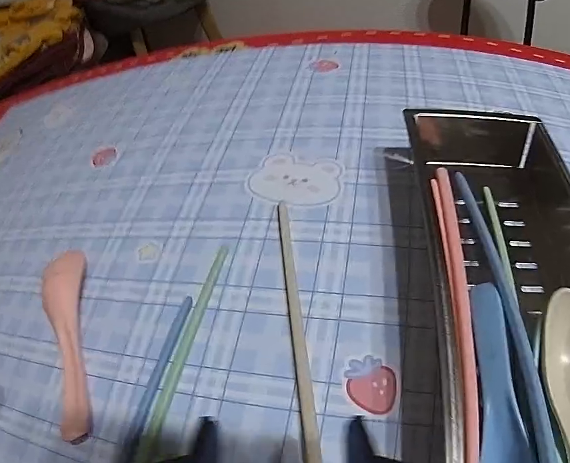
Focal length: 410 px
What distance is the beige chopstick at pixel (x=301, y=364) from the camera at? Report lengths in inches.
7.6 inches.

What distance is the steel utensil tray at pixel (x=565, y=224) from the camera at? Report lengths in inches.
7.7 inches.

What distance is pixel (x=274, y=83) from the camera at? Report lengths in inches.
15.0 inches.

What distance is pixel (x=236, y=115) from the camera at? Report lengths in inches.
13.9 inches.

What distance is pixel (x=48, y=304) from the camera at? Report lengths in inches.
9.3 inches.

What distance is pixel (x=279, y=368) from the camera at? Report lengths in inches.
7.7 inches.

